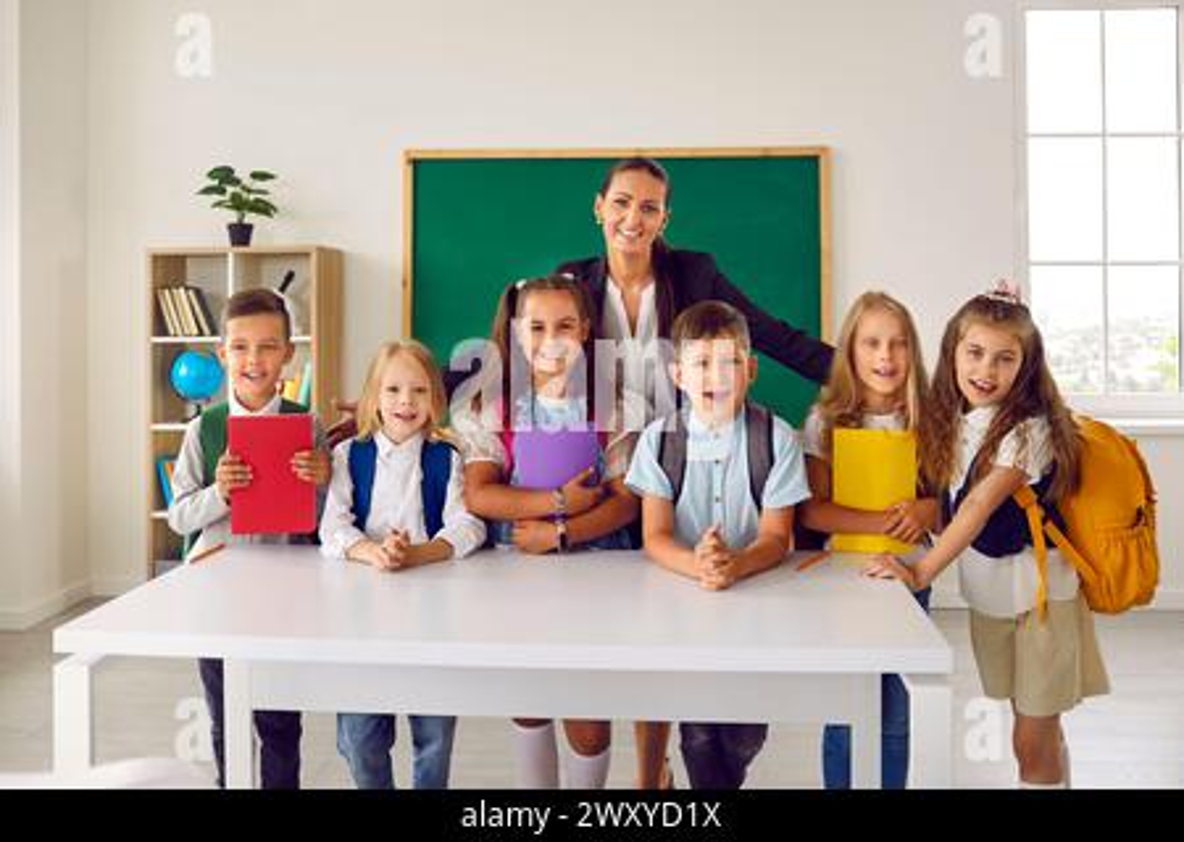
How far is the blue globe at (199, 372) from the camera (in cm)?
479.3
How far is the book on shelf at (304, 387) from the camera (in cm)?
473.8
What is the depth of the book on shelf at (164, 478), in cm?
491.8
